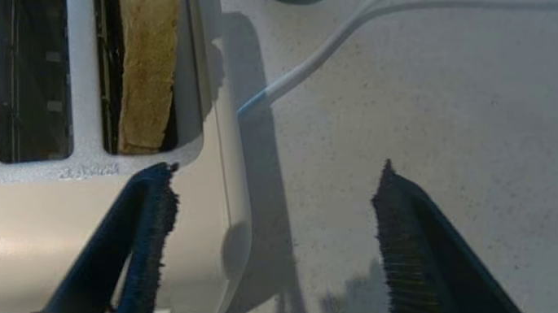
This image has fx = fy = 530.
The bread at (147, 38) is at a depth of 16.7 cm.
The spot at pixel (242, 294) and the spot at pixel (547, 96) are 32.2 cm apart.
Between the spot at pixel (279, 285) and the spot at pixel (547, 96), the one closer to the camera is the spot at pixel (279, 285).
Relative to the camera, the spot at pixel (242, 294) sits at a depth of 36.1 cm.
